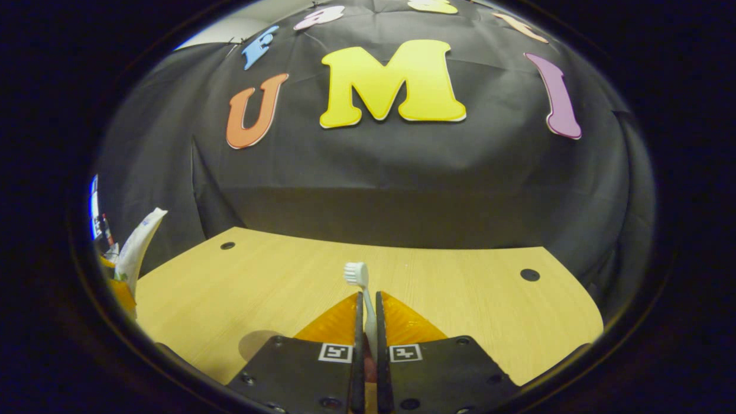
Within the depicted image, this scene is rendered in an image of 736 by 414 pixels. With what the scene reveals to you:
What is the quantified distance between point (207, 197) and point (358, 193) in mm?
678

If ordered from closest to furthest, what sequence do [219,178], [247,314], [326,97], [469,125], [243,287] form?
1. [247,314]
2. [243,287]
3. [469,125]
4. [326,97]
5. [219,178]

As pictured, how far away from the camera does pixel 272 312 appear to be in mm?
227

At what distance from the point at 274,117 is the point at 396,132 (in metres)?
0.374

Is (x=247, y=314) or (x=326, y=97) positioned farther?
(x=326, y=97)

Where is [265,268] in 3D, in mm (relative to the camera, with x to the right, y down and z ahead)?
(-225, 145, 361)

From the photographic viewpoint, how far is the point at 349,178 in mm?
459

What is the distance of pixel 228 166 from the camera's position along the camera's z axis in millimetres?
579

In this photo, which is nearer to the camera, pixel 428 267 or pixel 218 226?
pixel 428 267

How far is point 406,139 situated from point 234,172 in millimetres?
582

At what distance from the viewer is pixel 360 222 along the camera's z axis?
1.607ft

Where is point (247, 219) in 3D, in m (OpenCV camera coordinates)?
(-0.442, 0.039, 0.615)

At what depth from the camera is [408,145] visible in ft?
1.320

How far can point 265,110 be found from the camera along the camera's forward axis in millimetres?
494

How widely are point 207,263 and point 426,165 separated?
601mm

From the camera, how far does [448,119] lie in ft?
1.197

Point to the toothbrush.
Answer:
(361,281)

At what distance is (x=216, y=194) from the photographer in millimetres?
629
